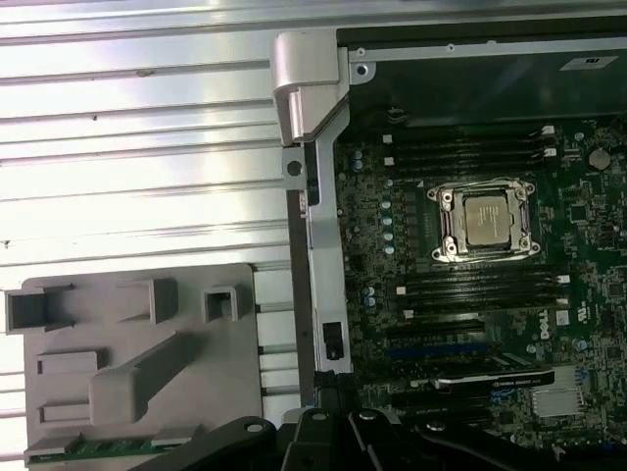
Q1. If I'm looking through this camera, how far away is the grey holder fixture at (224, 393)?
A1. The range from the camera to the grey holder fixture at (224, 393) is 36.2 centimetres.

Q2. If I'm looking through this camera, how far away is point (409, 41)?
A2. The range from the camera to point (409, 41) is 21.2 centimetres.

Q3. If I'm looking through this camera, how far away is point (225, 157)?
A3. The range from the camera to point (225, 157) is 37.6 centimetres.

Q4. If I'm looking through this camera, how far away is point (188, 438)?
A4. The range from the camera to point (188, 438) is 33.6 centimetres.

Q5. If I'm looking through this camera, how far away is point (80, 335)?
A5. The range from the camera to point (80, 335) is 35.9 centimetres.

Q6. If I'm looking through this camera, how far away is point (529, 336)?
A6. The range from the camera to point (529, 336) is 35.8 centimetres.

